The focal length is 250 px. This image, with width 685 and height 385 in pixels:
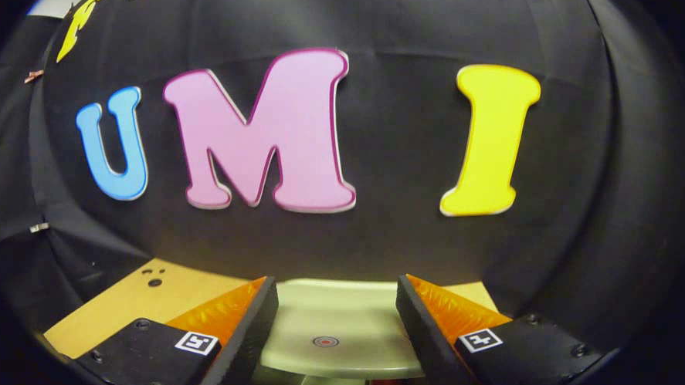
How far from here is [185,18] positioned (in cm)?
28.4

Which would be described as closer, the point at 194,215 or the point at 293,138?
the point at 293,138

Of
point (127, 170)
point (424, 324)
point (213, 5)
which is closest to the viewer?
point (424, 324)

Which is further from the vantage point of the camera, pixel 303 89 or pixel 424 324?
pixel 303 89

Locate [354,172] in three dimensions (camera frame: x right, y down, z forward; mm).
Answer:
(21, -37, 407)

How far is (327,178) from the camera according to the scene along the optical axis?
1.360 feet

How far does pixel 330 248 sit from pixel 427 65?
0.418 m

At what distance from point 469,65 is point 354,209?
33.9 cm

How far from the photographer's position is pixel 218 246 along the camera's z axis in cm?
55.2

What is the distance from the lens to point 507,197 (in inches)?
15.61

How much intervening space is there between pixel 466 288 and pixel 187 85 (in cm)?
80.6

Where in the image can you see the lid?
(327, 334)

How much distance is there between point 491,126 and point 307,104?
11.79 inches

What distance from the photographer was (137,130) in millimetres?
396

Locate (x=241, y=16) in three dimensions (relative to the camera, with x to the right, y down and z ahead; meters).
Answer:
(-0.168, -0.331, 0.289)

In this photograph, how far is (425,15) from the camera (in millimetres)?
268

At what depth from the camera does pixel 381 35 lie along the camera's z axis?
0.967 ft

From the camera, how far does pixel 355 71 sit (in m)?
0.327
